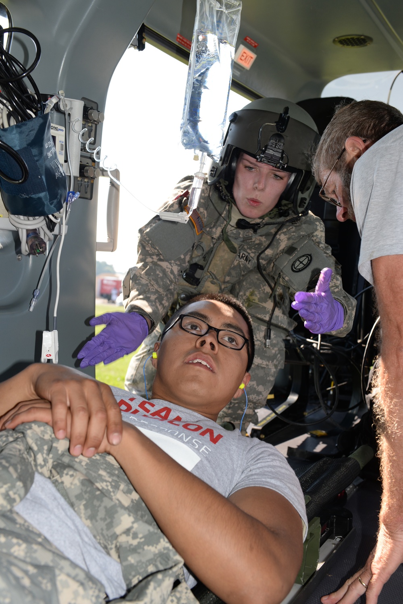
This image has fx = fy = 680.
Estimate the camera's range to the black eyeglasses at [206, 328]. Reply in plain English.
The z-distance from the camera to the black eyeglasses at [206, 328] is 135.6 centimetres.

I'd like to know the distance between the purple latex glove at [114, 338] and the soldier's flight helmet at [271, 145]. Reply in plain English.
The distance of the purple latex glove at [114, 338] from the soldier's flight helmet at [271, 145] is about 64.4 centimetres.

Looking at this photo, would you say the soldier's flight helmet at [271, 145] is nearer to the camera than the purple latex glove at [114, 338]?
no

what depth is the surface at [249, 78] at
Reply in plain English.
The distance from the camera to the surface at [249, 78] is 215.1 centimetres.

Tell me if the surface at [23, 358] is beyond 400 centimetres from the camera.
no

